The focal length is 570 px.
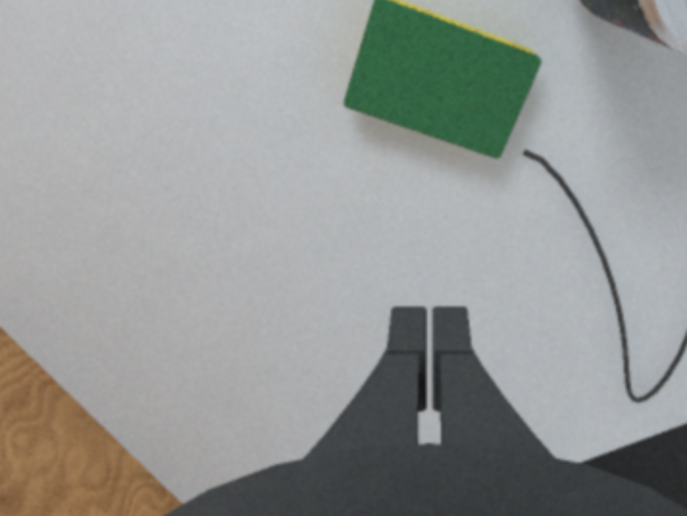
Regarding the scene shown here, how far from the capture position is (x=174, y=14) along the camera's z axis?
13.67 inches

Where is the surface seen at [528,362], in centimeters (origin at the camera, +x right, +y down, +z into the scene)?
(14.7, 8.2, 44.3)

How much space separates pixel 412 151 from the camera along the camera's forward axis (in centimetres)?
36.9

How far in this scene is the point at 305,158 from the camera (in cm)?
38.2

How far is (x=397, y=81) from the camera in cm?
32.0

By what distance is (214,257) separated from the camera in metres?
0.428

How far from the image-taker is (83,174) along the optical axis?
40.8 centimetres

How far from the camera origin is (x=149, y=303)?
0.455 m

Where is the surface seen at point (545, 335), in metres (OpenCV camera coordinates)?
(0.156, 0.060, 0.429)

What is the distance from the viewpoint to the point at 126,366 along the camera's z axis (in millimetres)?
488
